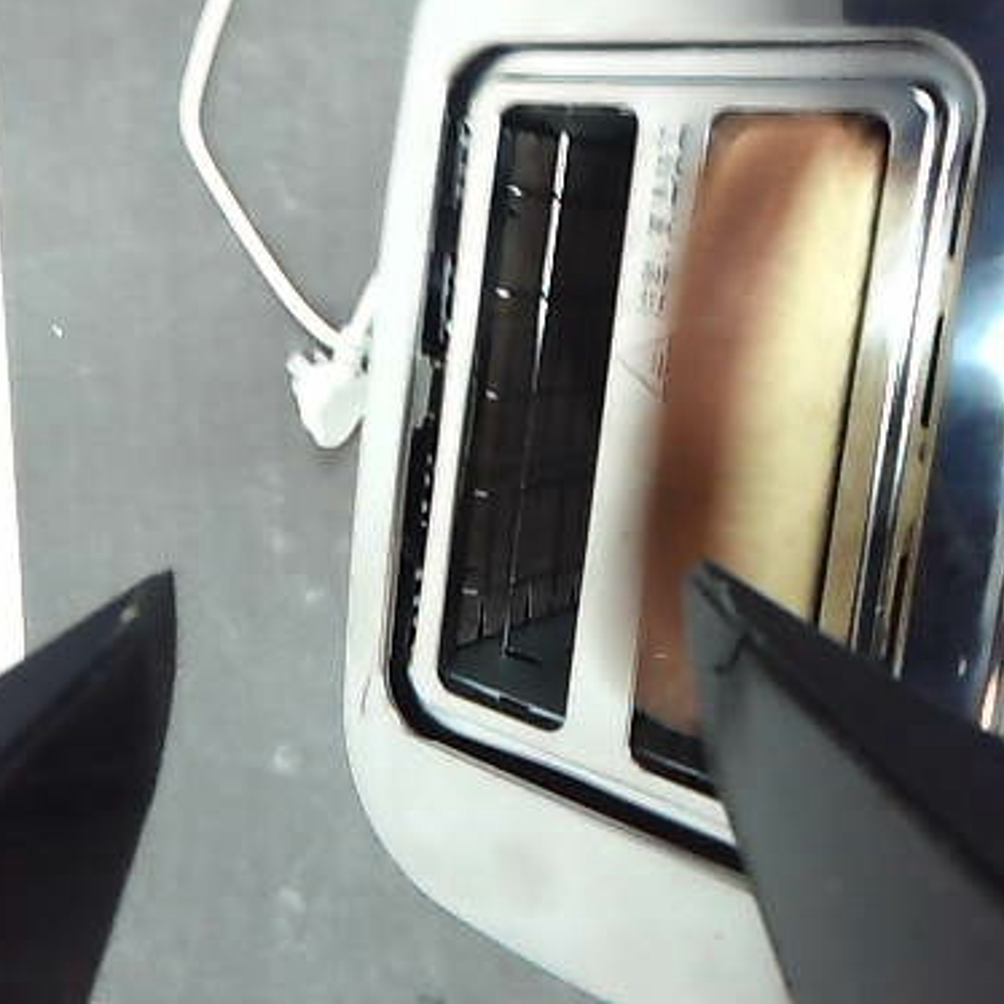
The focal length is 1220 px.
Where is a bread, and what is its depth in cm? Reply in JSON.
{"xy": [763, 344], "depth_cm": 24.0}
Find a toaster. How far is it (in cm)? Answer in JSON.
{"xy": [481, 868], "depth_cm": 28.4}
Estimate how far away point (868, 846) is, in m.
0.09
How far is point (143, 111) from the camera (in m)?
0.62
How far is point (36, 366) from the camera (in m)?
0.68
